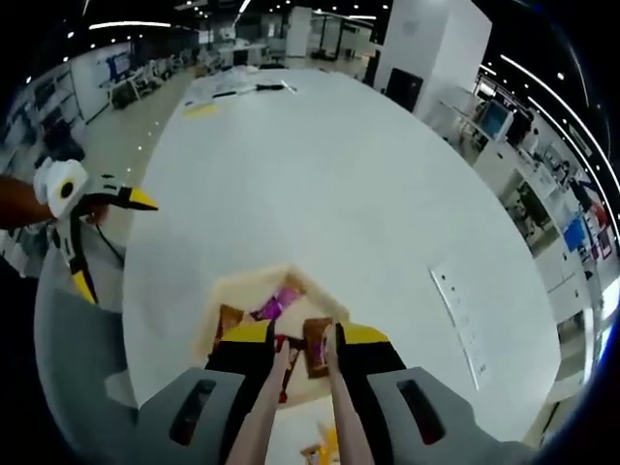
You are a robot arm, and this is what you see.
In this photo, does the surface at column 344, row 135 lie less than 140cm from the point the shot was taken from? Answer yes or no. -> Yes.
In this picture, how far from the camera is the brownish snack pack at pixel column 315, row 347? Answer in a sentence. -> It's about 24cm away.
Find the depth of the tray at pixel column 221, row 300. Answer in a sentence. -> The depth is 27cm.
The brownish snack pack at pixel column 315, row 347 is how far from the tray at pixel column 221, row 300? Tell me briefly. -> ~15cm
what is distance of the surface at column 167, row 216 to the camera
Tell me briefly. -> Approximately 35cm.
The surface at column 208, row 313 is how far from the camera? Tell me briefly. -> Approximately 25cm.
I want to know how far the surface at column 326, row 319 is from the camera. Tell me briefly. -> Roughly 27cm from the viewpoint.
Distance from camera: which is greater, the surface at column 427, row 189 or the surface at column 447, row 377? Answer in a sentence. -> The surface at column 427, row 189 is the farther one.
